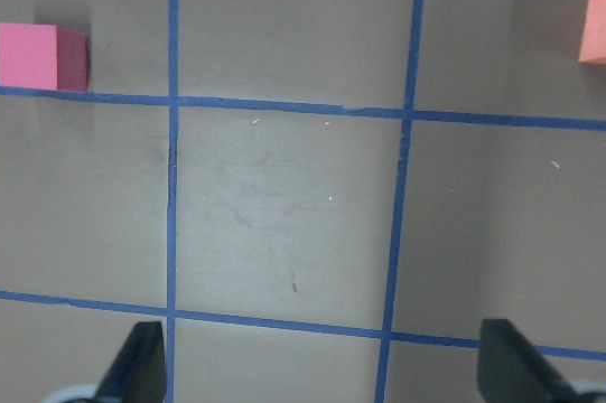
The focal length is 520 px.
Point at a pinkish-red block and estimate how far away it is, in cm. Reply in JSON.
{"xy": [39, 56], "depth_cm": 47.4}
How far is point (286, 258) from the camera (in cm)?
54.3
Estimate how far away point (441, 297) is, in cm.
53.6
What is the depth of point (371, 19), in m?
0.500
